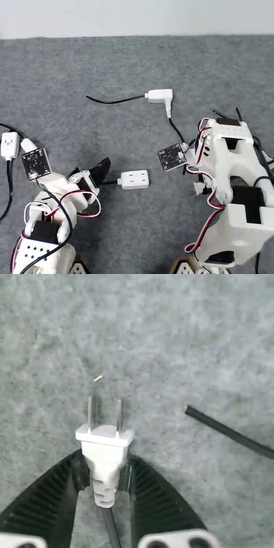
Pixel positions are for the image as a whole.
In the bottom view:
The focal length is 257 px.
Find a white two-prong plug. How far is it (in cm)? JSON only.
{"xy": [103, 446], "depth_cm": 10.9}
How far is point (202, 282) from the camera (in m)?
0.090
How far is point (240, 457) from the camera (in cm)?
10.9
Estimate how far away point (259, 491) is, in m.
0.113
